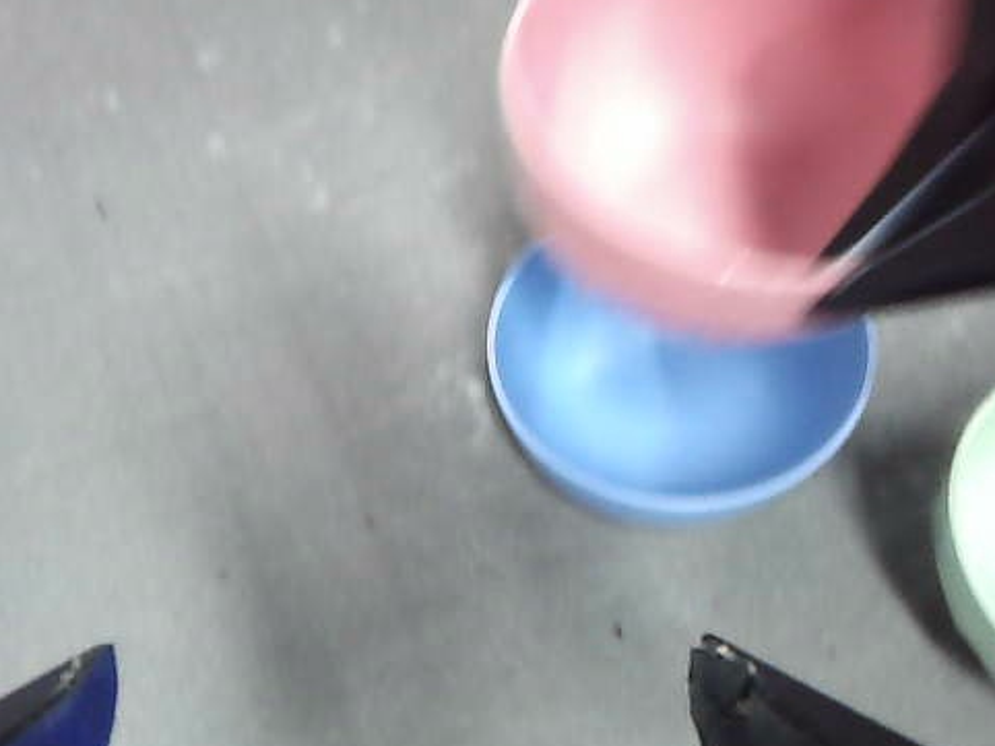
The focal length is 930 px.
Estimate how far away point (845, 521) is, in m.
0.410
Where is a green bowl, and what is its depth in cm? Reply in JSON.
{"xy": [993, 509], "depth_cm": 38.9}
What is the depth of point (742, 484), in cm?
38.3
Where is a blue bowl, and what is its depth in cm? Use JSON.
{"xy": [659, 426], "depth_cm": 43.4}
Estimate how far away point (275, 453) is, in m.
0.471
